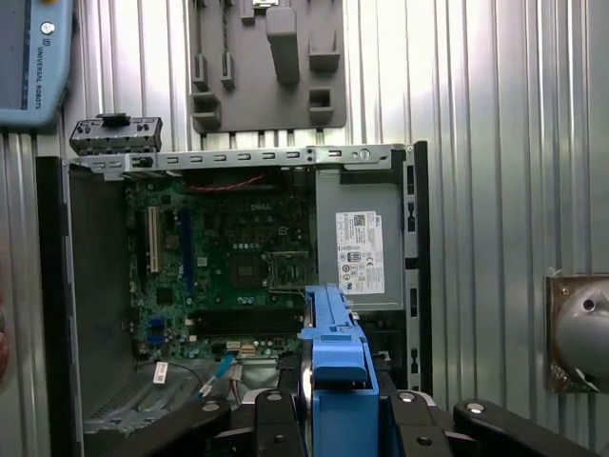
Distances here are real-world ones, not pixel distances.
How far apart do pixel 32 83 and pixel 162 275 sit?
0.978ft

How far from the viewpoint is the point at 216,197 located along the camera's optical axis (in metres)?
0.497

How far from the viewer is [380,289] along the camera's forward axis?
0.354 meters

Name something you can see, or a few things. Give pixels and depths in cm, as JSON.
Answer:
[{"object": "case", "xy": [419, 238], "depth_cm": 34.1}]

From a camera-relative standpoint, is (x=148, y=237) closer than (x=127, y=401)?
No

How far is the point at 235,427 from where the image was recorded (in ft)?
0.344

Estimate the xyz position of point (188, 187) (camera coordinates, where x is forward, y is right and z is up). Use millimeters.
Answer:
(356, -109, 44)

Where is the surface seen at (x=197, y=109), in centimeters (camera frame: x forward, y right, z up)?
(47.8, -13.6, 15.8)

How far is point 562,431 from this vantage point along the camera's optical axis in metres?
0.516

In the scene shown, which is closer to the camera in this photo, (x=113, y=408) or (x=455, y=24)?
(x=113, y=408)

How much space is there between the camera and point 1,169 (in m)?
0.520

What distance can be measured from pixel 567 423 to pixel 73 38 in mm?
862

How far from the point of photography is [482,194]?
0.506 meters

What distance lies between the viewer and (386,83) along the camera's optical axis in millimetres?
505

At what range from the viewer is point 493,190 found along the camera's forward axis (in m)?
0.506

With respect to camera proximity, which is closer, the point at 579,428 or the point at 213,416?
the point at 213,416

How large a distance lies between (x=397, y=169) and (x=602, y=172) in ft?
1.172

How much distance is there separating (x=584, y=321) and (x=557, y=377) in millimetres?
94
